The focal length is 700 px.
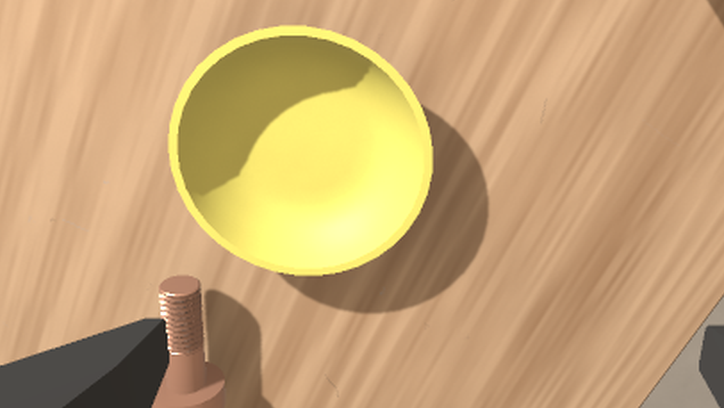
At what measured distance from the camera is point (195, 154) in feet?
0.827

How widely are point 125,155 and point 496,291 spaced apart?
15.4 cm

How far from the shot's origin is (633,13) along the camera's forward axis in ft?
0.774

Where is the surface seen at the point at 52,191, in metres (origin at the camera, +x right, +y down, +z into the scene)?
(-0.119, -0.005, 0.278)

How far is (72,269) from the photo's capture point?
29.1cm

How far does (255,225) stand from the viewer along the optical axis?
0.265m

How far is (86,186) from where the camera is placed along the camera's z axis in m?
0.276

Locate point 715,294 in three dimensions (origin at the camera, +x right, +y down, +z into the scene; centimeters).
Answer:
(14.3, 3.7, 27.7)

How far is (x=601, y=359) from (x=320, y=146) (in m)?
0.149

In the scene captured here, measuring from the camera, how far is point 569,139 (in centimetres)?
25.5

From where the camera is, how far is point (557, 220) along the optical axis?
0.880 ft

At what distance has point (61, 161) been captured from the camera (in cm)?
27.2

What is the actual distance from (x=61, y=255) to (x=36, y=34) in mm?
88
